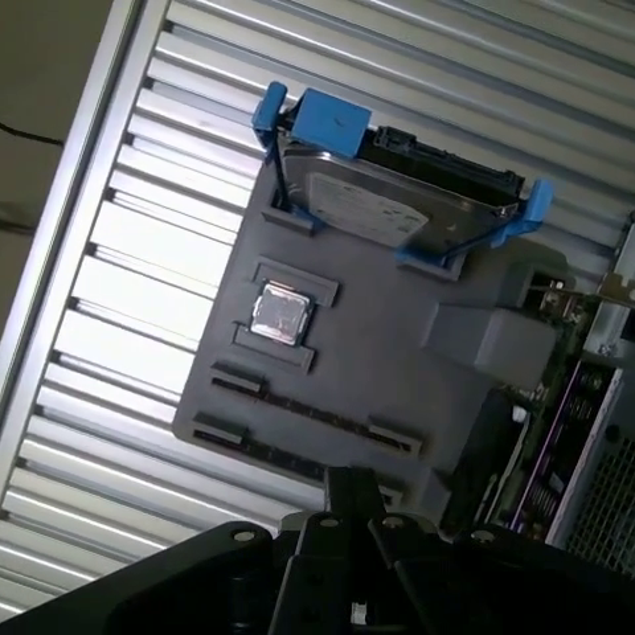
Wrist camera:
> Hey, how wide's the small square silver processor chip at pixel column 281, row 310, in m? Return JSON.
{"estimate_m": 0.035}
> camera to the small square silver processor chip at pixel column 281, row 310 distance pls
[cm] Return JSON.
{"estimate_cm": 33.8}
